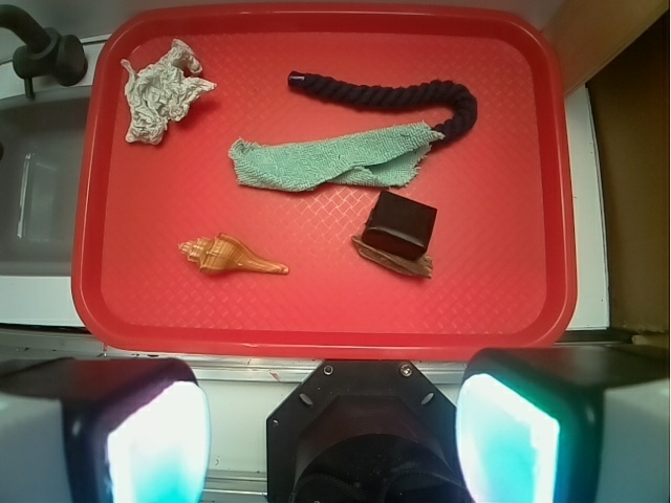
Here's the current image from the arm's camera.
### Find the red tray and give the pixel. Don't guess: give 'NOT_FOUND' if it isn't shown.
(315, 340)

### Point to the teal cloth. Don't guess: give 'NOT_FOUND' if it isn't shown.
(330, 162)

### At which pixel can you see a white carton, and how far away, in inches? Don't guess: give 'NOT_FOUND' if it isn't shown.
NOT_FOUND

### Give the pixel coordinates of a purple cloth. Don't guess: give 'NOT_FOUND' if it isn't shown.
NOT_FOUND

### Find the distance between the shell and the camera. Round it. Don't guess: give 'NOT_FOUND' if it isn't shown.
11 inches

